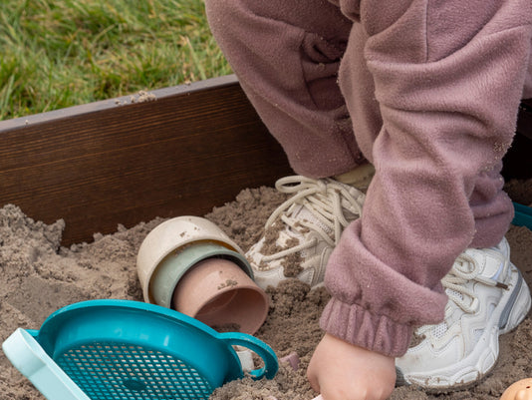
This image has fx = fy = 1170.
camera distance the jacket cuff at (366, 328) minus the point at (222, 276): -137 mm
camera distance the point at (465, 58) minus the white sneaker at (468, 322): -176 mm
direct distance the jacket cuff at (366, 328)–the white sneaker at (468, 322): 143 mm
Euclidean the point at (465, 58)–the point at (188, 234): 331 mm
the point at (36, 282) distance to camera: 1052 mm
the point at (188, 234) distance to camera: 1040 mm
